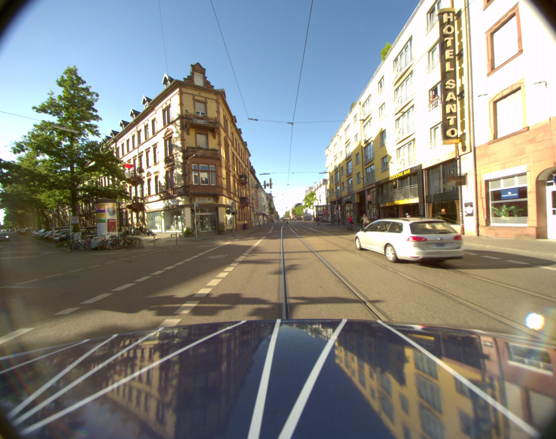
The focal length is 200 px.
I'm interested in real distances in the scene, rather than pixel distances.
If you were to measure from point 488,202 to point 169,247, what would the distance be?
811 inches

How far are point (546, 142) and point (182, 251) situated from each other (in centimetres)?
1820

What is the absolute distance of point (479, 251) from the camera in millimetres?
4206

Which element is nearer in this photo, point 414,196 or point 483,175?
point 483,175

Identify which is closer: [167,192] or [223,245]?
[223,245]

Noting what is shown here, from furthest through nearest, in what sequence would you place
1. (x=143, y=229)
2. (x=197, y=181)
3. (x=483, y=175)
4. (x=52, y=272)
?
(x=143, y=229)
(x=197, y=181)
(x=483, y=175)
(x=52, y=272)

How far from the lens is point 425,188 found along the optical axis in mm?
15003

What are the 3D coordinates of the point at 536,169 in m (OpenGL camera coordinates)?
(11.21, 2.28, -8.50)

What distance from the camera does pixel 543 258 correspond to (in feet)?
21.3

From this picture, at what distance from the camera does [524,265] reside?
5909 mm

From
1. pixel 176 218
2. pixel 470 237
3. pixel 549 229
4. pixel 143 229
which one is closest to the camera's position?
pixel 470 237

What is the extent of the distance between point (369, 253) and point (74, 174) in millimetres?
26669

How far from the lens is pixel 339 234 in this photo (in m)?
18.4

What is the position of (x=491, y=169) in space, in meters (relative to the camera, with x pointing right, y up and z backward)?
(11.23, 2.75, -10.30)

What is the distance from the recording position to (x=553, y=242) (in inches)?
328

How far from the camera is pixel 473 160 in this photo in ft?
36.3

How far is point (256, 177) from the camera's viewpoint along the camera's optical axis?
52939mm

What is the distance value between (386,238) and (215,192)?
60.2ft

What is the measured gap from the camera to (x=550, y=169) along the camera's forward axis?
26.4ft

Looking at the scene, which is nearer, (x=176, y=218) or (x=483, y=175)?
(x=483, y=175)

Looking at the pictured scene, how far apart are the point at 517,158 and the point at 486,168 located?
1400 mm

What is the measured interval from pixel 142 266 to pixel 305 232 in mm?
17109

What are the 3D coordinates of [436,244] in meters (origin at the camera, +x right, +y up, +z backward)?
(3.65, -0.52, -4.52)
